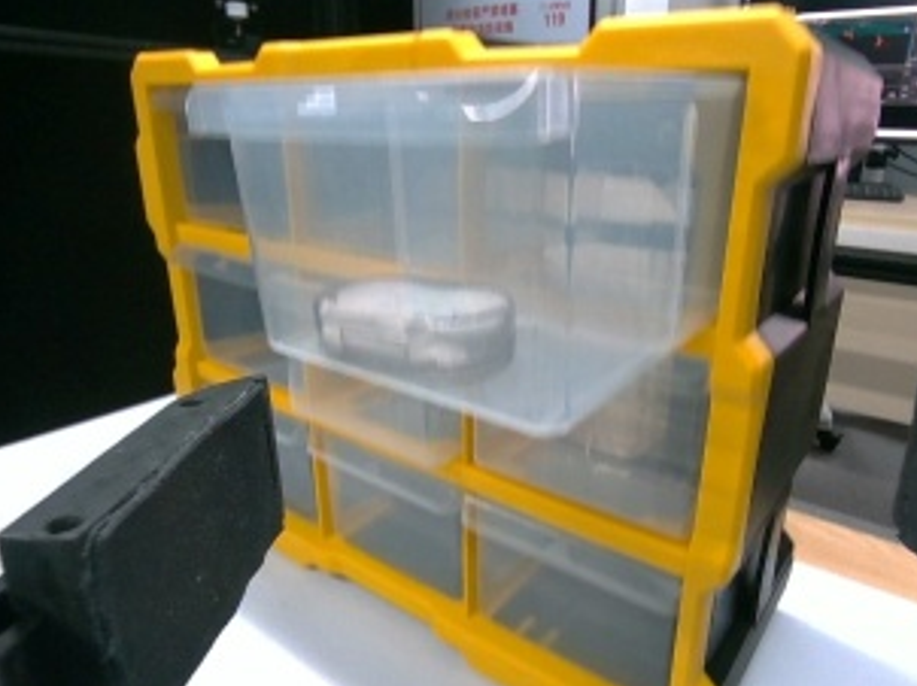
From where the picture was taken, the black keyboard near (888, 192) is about 147.6 centimetres away.
